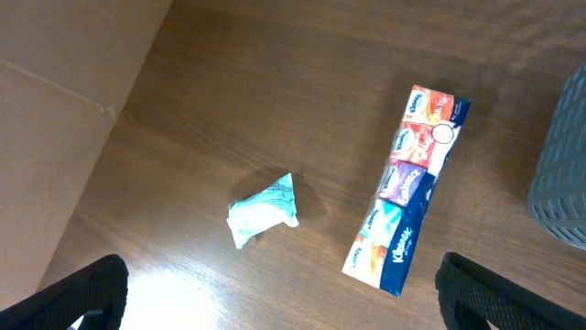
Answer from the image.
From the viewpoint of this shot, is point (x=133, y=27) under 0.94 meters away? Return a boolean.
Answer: True
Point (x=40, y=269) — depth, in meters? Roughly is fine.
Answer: Roughly 0.57 meters.
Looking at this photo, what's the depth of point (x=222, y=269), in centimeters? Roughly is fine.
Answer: Roughly 48 centimeters.
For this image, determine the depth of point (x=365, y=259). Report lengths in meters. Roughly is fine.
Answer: Roughly 0.37 meters.
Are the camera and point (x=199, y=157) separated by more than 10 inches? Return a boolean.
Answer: True
